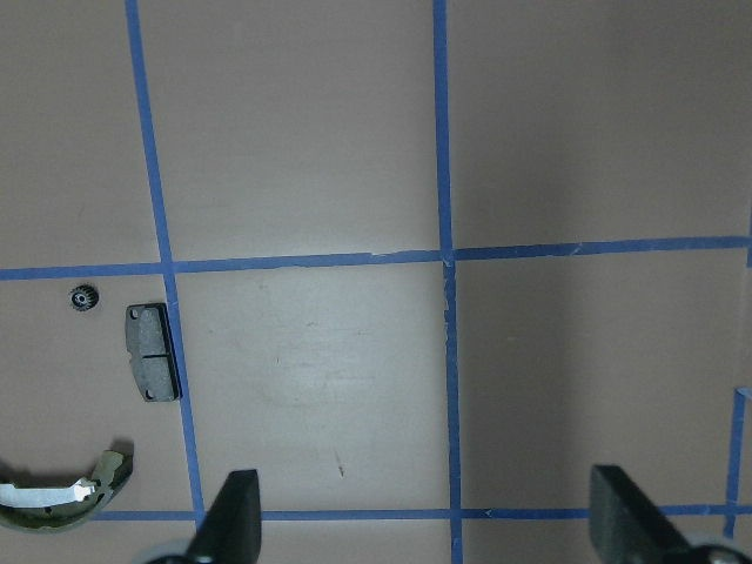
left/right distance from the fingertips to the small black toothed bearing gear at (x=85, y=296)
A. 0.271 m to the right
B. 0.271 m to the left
B
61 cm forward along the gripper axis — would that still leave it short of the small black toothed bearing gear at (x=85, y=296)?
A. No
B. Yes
A
